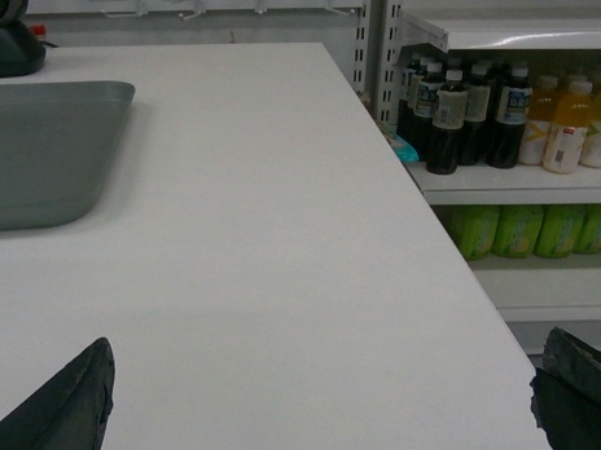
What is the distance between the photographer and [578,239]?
4.635 feet

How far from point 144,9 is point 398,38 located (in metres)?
0.639

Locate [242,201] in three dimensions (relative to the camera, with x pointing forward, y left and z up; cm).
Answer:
(33.1, 3.7, 1.5)

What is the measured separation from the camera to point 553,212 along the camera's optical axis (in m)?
1.356

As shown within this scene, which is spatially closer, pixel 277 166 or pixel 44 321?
pixel 44 321

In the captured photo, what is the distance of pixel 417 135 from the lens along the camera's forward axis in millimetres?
1249

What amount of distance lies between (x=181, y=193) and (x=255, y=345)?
0.514 ft

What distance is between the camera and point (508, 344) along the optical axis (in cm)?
21.7

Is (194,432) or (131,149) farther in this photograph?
(131,149)

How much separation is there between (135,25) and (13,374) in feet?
4.074

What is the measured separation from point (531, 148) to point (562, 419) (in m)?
1.256

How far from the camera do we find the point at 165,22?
1271mm

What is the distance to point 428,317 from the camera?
0.231m

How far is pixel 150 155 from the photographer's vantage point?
15.62 inches

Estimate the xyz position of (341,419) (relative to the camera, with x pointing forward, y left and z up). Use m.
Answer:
(0.181, -0.014, -0.068)

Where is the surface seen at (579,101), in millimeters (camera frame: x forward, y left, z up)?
(1156, -607, 270)

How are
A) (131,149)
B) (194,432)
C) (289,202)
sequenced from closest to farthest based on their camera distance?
(194,432) < (289,202) < (131,149)

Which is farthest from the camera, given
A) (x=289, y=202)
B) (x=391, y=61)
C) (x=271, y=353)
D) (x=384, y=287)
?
(x=391, y=61)

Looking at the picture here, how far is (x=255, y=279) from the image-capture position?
25.4cm

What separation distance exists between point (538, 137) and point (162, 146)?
1043mm

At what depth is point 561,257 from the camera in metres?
1.425

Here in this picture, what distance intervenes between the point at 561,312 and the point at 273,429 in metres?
1.247
